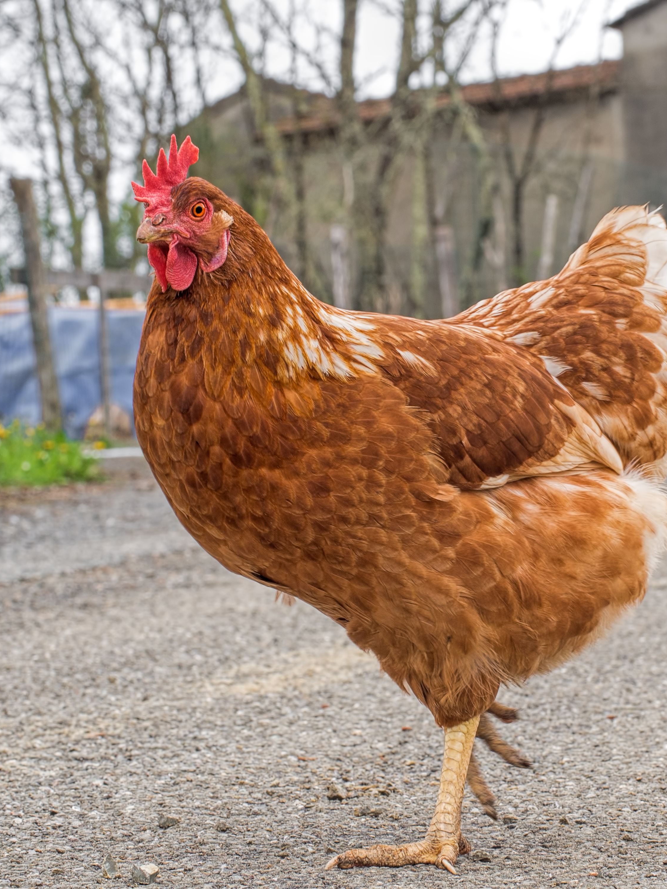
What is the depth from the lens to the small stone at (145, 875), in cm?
212.7
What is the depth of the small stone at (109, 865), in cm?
214.5
